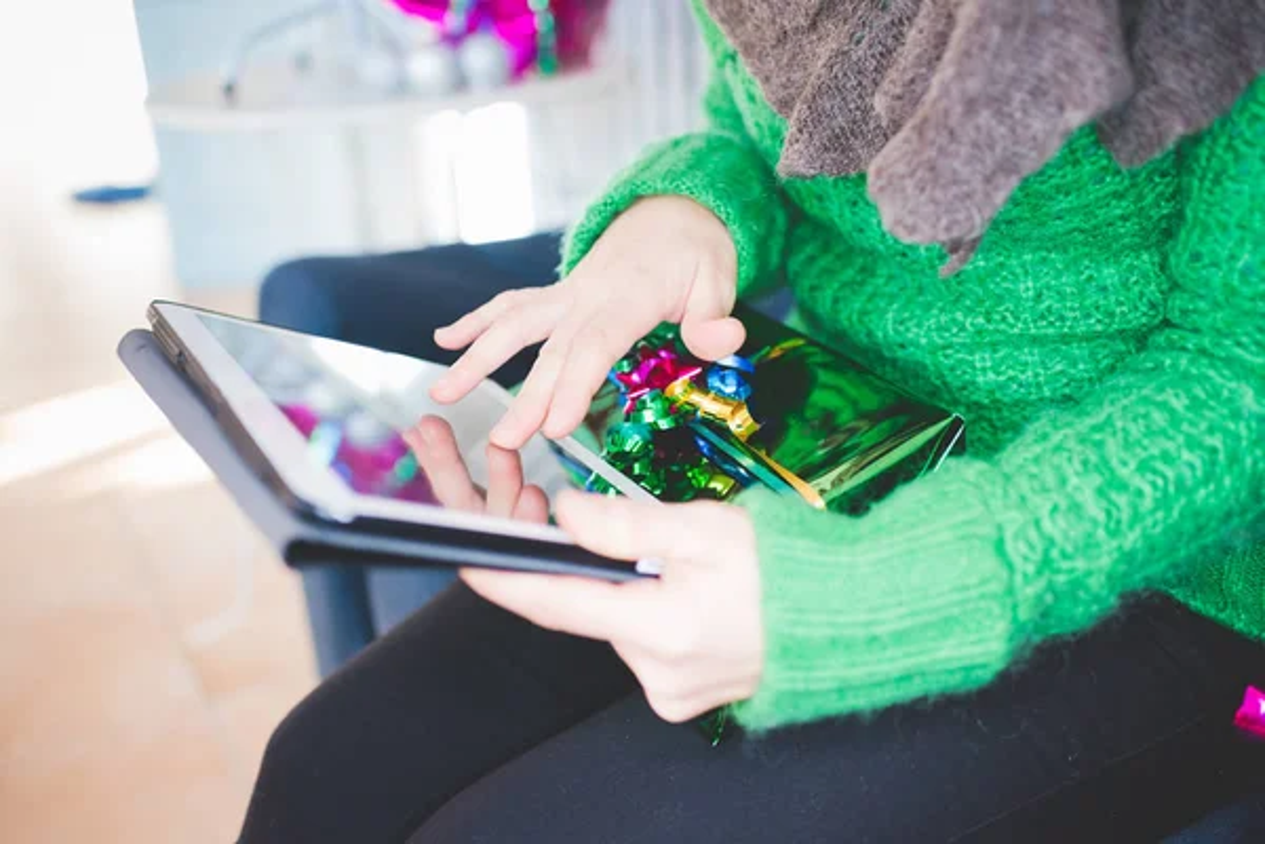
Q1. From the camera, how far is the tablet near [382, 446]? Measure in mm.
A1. 697mm.

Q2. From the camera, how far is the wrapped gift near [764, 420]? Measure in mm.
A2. 771mm.

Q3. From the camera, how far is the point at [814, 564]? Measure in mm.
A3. 659mm.

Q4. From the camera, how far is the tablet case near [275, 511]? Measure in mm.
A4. 578mm.

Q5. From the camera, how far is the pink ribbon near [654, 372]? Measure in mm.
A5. 800mm.

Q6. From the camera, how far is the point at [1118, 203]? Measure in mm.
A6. 729mm.

